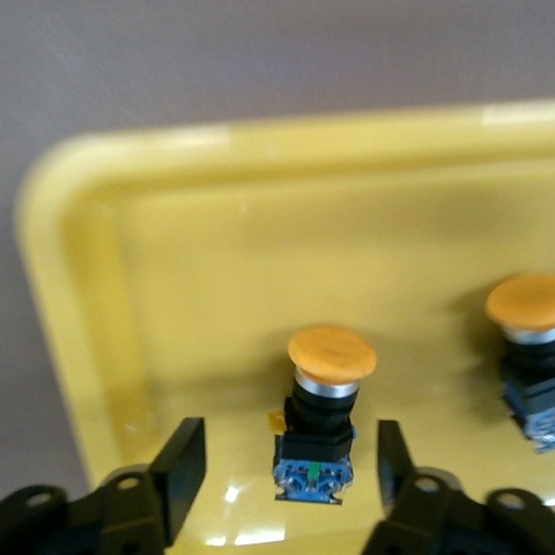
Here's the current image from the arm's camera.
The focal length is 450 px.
- If the robot picked up the yellow tray at pixel (180, 248), which horizontal direction would it need to carry it to reach the yellow-orange cap at pixel (333, 355)?
A: right
B: left
- A: right
- Is the measured width of the yellow-orange cap at pixel (333, 355) above 7.2 cm?
A: No
B: Yes
- A: No
- Toward the yellow tray at pixel (180, 248), does the yellow-orange cap at pixel (333, 355) need to move up or down in the image?
A: up
B: down
- A: up
